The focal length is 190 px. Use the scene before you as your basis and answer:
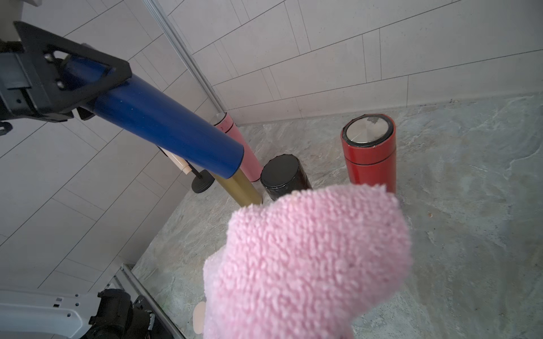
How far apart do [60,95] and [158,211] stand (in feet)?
2.302

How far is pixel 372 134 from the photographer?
0.785ft

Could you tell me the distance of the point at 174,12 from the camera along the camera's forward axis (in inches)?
26.04

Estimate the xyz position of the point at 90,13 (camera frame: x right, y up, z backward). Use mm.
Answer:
(-540, 488, -599)

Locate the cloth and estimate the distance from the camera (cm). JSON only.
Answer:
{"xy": [308, 258], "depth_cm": 5.3}

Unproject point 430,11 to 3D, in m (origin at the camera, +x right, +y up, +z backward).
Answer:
(0.345, 0.324, -0.394)

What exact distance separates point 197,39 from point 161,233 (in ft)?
2.253

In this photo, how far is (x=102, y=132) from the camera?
2.135ft

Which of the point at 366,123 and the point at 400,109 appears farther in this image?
the point at 400,109

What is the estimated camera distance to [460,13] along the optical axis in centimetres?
37.9

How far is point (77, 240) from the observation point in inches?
24.85

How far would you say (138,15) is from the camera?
2.255 feet

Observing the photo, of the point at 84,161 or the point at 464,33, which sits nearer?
the point at 464,33

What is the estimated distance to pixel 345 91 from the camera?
58.8 cm

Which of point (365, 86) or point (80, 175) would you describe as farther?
point (80, 175)

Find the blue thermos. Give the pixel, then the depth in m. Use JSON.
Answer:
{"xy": [164, 126], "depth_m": 0.251}

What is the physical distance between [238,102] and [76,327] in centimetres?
78.5

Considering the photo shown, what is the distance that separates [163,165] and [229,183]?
46.6cm

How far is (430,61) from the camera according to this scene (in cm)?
45.1
